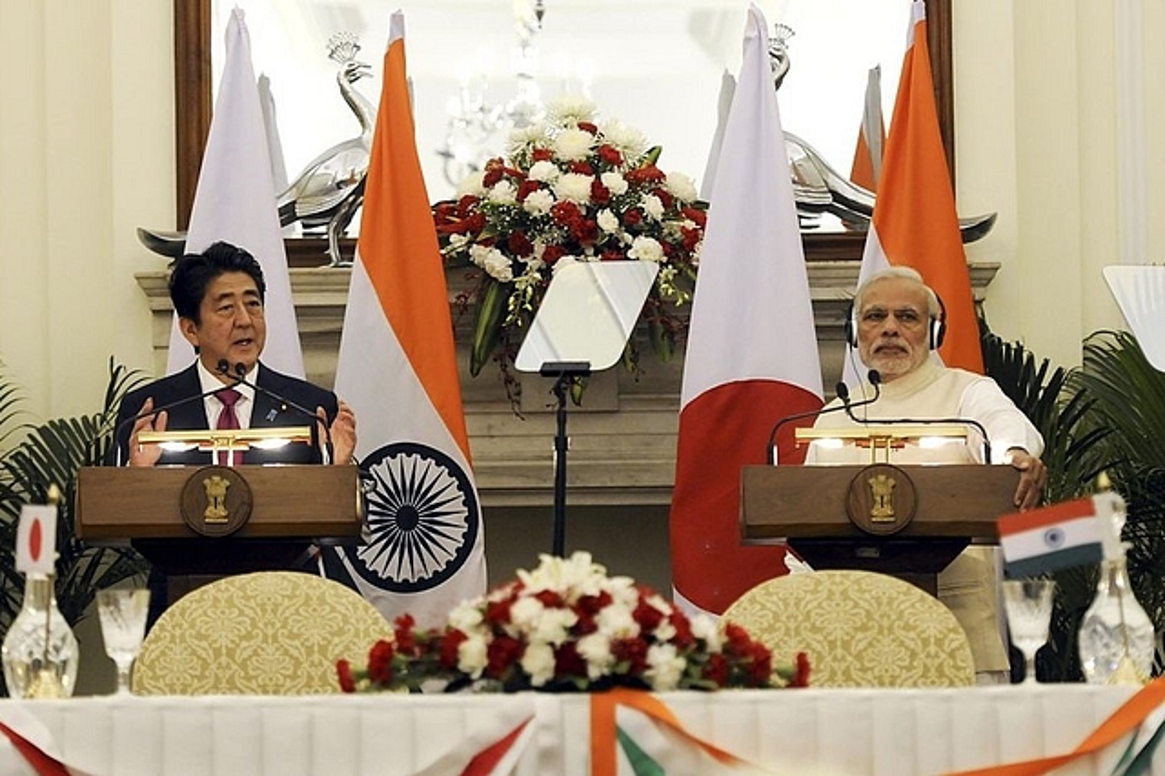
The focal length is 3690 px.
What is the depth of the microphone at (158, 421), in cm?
780.1
